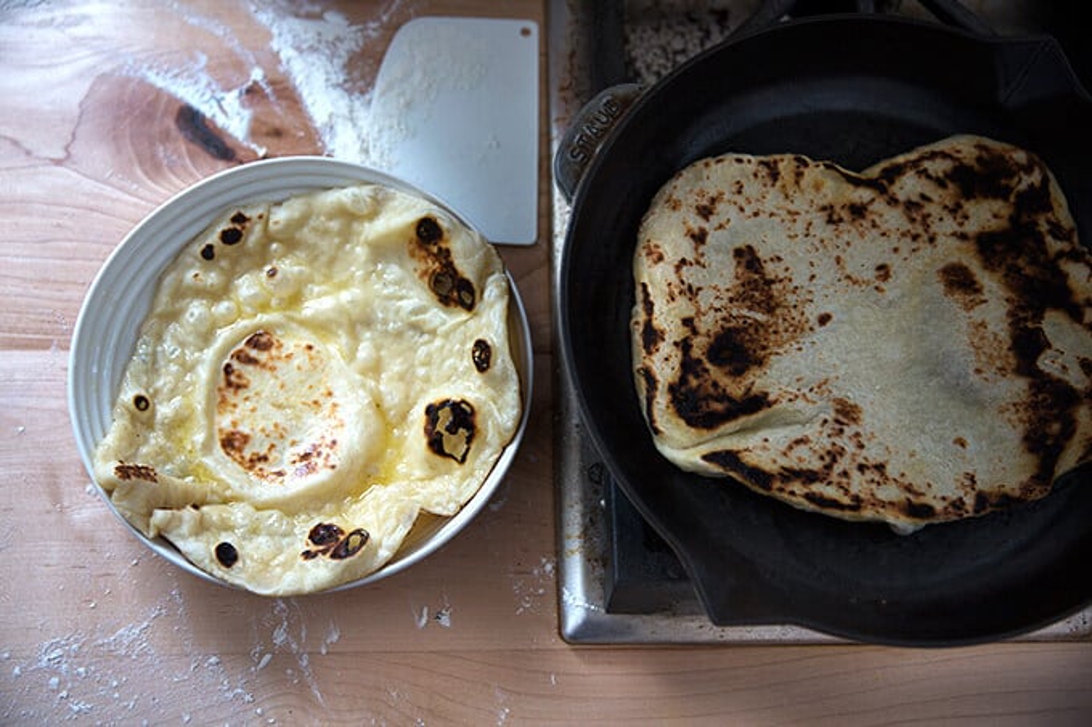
[INFO] object width the white dough scraper: 10.2 centimeters
[INFO] distance from the white ceramic bowl at x=138, y=289 to the pale flatbread at x=869, y=329: 35.7 centimeters
[INFO] width of the white ceramic bowl at x=138, y=289 in scene: 22.5 centimeters
[INFO] sensor-to-white dough scraper distance: 70.6 centimeters
[INFO] width (the pale flatbread at x=869, y=329): 20.9 centimeters
[INFO] the cast iron skillet at x=842, y=125 width across: 28.6 centimeters
[INFO] the naan bread in bowl at x=315, y=389 - width: 22.1 centimeters
